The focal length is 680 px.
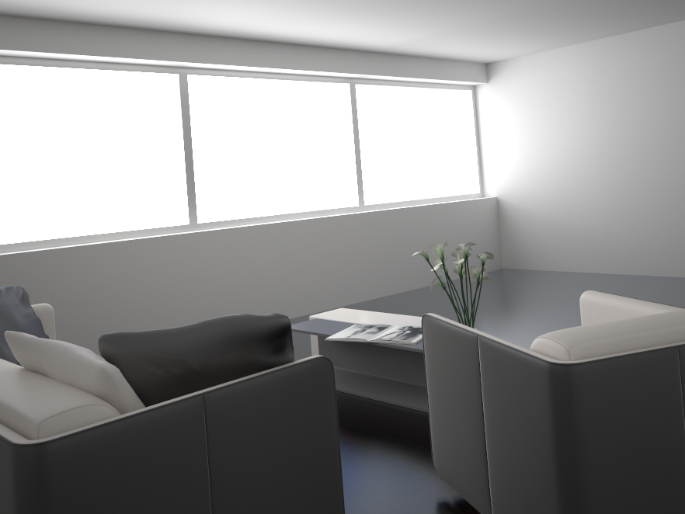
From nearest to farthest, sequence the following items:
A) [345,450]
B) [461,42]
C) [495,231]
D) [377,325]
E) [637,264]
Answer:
1. [345,450]
2. [377,325]
3. [461,42]
4. [637,264]
5. [495,231]

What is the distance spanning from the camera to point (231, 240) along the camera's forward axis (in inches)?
230

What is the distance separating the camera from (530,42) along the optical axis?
6897 millimetres

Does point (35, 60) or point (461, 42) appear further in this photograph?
point (461, 42)

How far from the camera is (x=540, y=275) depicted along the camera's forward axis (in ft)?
25.0

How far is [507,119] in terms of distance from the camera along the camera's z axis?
7993mm

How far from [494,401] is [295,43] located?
4698 millimetres

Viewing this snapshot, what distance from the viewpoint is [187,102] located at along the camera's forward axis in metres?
5.72

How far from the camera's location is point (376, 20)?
17.9ft

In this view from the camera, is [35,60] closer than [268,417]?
No

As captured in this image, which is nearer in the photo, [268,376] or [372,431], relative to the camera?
[268,376]

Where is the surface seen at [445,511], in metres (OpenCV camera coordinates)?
(0.36, 0.88, 2.54)

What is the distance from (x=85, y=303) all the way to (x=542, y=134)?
520 cm

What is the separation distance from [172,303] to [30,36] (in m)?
2.24

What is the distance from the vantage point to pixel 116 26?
16.6ft

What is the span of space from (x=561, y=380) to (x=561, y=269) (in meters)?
6.22

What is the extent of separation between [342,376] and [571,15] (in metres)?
3.78

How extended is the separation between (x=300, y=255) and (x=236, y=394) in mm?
4425

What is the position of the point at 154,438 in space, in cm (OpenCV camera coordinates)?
(-46, 44, 175)

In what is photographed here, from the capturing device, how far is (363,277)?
22.4 feet

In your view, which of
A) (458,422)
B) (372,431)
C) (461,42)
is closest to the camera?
(458,422)

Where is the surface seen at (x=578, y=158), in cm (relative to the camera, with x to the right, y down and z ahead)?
(259, -108, 739)

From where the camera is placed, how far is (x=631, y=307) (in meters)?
2.57
